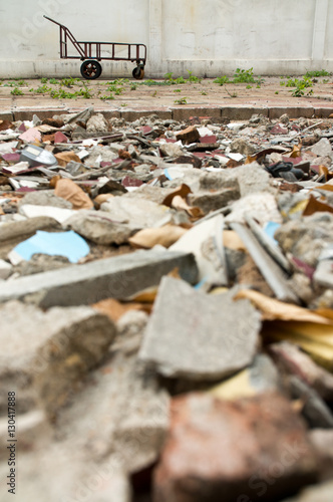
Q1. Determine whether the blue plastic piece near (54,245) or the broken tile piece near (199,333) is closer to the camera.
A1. broken tile piece

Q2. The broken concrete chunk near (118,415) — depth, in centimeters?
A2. 83.1

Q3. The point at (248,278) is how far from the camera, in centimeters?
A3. 108.1

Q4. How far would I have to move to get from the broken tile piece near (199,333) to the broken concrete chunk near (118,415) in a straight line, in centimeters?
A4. 15.2

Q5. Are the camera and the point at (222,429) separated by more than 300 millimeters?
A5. Yes.

